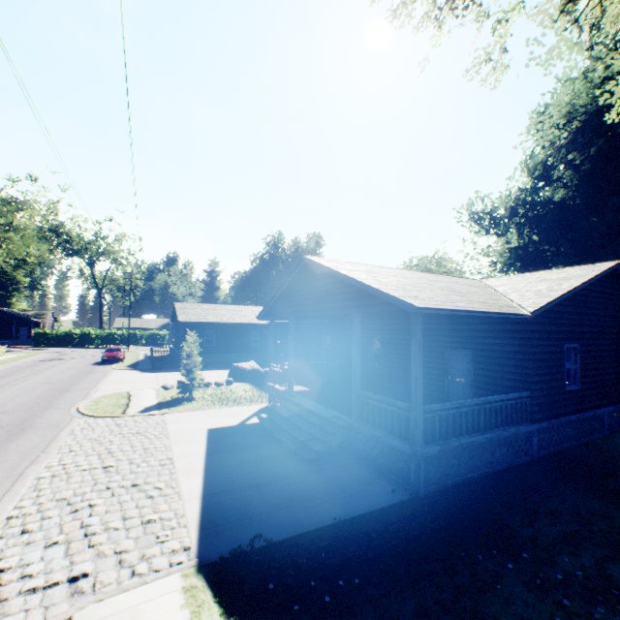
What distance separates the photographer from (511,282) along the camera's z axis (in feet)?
45.2

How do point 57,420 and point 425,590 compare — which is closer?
point 425,590

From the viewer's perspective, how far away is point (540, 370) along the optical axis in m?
10.1

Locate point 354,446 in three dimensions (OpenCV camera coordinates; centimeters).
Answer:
(138, 427, 973)

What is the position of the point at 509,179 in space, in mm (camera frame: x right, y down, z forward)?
(17128, -11211, 26672)

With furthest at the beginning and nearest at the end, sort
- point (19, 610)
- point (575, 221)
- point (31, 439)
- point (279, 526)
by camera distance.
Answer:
point (575, 221), point (31, 439), point (279, 526), point (19, 610)

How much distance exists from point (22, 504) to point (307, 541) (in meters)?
6.29

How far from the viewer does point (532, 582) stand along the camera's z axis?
4.93 metres

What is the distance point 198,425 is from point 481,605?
10575mm

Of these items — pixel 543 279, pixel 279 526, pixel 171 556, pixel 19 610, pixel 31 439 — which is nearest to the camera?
pixel 19 610

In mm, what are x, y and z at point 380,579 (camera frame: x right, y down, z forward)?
(1117, 4290, 4930)

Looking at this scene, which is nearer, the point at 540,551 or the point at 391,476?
the point at 540,551

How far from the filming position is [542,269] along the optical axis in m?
31.2

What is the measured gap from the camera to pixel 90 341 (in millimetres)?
54969

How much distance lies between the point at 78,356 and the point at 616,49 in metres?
56.7

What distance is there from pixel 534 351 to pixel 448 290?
10.7 feet

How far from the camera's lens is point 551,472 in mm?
8844

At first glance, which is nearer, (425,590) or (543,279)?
(425,590)

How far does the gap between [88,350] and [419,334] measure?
55458 millimetres

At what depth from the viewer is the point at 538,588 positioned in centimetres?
482

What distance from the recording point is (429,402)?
12.8 meters

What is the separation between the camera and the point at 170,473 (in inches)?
329

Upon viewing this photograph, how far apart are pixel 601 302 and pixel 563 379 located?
13.9 feet
